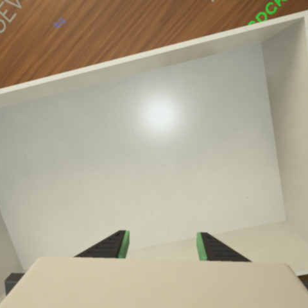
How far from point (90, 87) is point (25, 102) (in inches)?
2.57

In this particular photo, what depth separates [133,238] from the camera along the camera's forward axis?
10.56 inches

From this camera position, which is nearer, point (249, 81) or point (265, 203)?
point (249, 81)

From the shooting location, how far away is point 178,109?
23.6cm

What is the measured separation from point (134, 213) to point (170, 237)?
4.6 centimetres

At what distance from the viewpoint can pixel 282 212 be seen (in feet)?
0.82

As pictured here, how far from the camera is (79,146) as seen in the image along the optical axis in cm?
25.0

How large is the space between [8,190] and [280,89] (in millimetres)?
279

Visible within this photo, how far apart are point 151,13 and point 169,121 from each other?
96mm

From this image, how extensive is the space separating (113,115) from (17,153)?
0.11 m

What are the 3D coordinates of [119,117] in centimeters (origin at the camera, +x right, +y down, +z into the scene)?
(-3.3, -3.5, 24.1)

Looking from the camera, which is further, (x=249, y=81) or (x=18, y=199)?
(x=18, y=199)

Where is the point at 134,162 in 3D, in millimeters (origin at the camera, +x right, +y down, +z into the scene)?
(-19, 9, 250)

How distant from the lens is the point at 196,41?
0.15m

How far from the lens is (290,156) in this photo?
208 mm

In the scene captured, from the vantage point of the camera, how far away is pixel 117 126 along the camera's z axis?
24.3 cm

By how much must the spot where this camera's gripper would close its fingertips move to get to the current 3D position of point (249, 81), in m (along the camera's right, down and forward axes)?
(0.082, -0.120, 0.068)

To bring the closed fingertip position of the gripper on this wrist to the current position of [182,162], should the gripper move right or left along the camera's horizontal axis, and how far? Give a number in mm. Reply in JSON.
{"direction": "right", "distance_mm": 23}

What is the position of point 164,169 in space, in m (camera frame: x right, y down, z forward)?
(0.011, 0.016, 0.250)

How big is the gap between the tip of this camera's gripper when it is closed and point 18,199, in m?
0.18

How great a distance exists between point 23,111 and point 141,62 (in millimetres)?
139

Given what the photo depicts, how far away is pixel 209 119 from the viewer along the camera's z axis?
0.24m

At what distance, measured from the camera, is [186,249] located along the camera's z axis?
24.6cm
